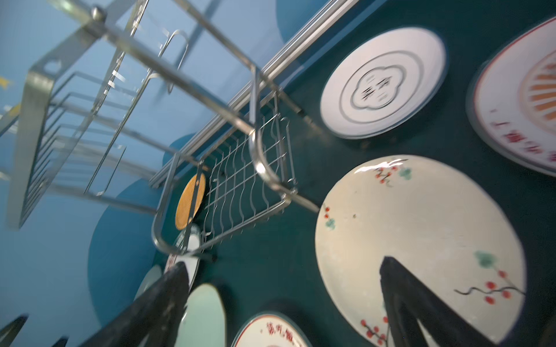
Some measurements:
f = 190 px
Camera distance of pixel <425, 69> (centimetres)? 27.9cm
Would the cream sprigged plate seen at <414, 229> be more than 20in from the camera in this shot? nope
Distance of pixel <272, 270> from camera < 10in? nope
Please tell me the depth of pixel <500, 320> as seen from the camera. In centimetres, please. 15.3cm
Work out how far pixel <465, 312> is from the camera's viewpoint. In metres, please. 0.167m
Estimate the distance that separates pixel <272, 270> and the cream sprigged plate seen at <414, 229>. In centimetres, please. 22.9cm
